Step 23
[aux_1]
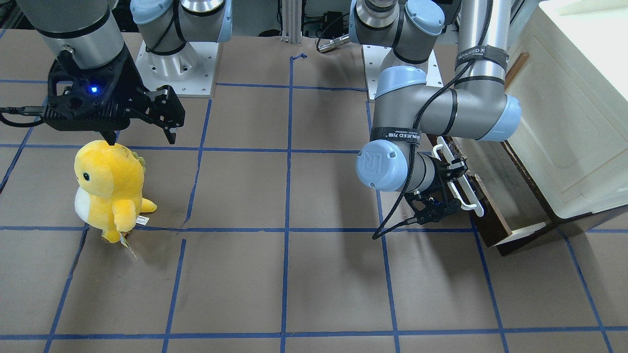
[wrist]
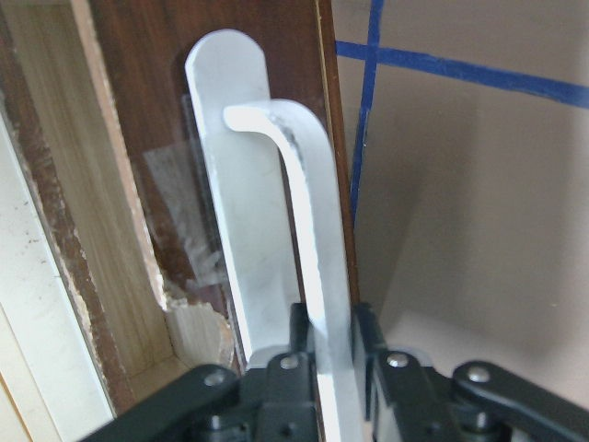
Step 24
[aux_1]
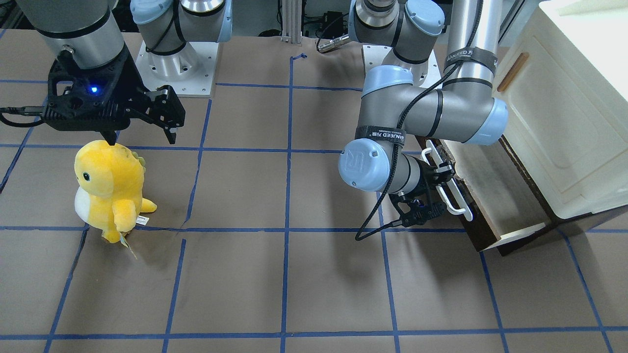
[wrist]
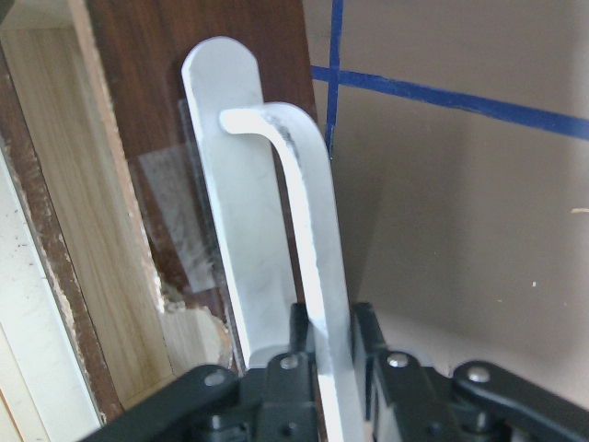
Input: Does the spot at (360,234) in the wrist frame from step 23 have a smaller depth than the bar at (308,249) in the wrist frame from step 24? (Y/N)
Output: N.
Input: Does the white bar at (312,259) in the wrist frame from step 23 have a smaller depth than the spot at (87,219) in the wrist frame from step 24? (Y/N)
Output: Y.
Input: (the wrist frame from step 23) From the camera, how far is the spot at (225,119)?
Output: Approx. 12.4 centimeters.
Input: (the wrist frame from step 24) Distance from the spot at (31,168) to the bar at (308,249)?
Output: Approx. 16.9 centimeters.
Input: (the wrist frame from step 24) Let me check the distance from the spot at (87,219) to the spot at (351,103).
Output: Approx. 18.8 centimeters.
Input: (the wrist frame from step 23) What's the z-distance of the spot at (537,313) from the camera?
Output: Approx. 25.8 centimeters.
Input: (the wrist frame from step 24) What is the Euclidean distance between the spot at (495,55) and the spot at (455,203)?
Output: Approx. 8.9 centimeters.
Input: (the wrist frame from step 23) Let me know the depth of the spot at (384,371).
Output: Approx. 10.7 centimeters.
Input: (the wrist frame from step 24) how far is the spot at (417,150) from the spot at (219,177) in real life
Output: Approx. 18.2 centimeters.
